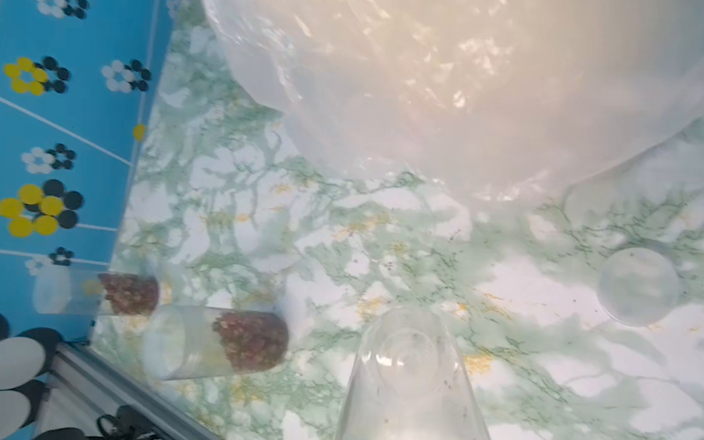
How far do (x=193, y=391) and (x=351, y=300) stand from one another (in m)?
0.25

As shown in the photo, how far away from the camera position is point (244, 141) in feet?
1.87

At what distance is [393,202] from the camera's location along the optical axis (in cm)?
42.4

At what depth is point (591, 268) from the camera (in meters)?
0.31

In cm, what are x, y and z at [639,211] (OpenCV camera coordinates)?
(22.5, -0.6, 30.0)

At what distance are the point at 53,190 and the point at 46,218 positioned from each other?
0.136ft

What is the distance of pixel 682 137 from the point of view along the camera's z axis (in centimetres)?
29.5

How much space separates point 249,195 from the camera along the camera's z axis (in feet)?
1.78

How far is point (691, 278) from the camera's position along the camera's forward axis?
0.890ft

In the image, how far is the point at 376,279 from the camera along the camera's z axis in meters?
0.42

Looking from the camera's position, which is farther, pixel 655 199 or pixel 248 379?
pixel 248 379

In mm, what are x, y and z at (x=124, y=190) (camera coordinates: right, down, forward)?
(-378, -42, 772)

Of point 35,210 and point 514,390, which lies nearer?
point 514,390

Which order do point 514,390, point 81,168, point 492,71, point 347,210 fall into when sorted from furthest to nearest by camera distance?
1. point 81,168
2. point 347,210
3. point 514,390
4. point 492,71

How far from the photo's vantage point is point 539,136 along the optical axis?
0.14 meters

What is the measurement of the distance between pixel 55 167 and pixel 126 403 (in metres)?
0.35

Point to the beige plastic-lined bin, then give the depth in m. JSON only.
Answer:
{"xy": [496, 40], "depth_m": 0.127}

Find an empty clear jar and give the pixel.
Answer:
[406,414]

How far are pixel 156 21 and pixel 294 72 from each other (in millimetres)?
707
